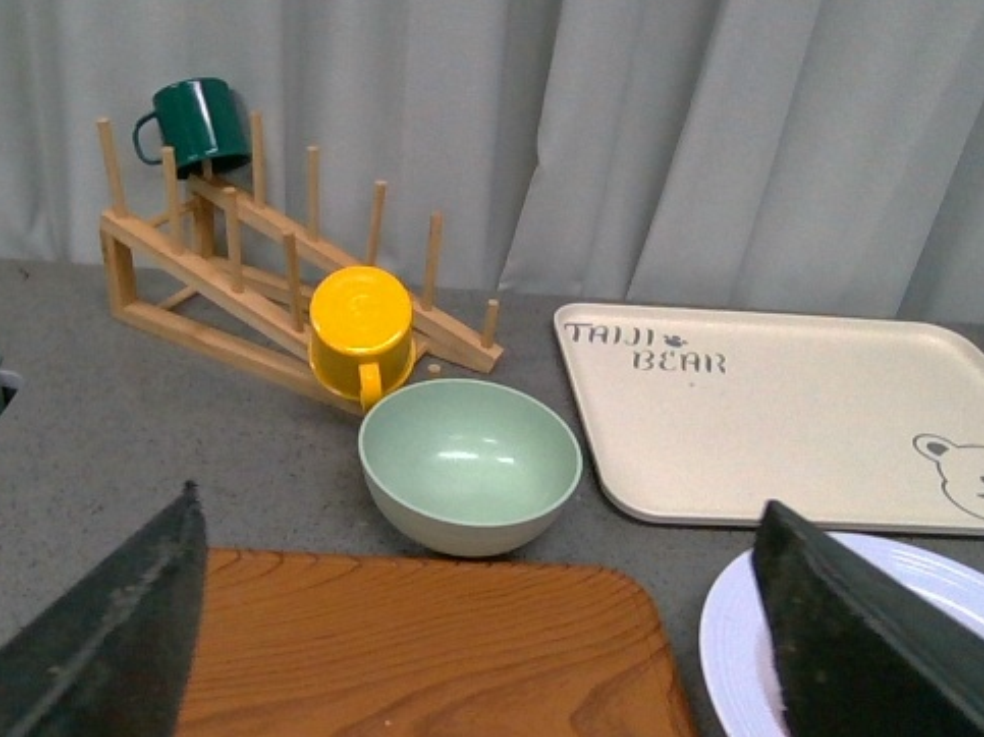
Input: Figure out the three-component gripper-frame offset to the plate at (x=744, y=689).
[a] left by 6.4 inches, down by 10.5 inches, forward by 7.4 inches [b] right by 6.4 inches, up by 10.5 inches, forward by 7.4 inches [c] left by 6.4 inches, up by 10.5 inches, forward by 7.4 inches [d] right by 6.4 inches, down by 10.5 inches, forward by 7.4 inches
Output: [d]
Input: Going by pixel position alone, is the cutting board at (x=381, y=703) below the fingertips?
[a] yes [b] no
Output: [a]
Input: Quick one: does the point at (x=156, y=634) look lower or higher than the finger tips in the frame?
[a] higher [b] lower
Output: [b]
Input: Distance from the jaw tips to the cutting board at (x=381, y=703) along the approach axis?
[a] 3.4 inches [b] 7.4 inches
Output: [b]
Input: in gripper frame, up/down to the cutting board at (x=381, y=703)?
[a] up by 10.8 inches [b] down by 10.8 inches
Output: [b]
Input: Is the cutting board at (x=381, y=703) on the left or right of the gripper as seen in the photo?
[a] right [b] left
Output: [b]
